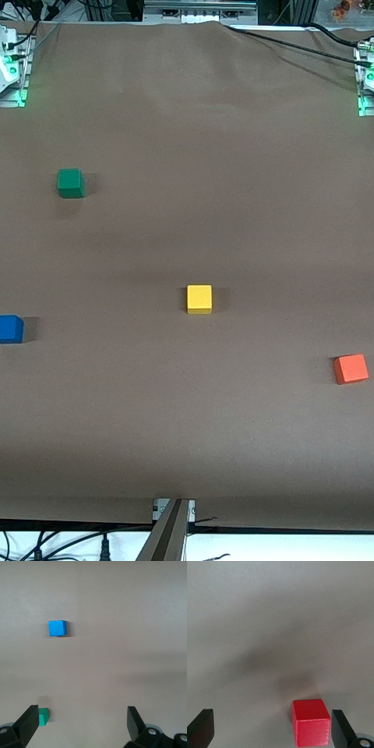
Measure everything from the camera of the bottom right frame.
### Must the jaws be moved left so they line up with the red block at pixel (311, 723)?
no

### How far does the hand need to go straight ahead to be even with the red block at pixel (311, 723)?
approximately 11.4 centimetres

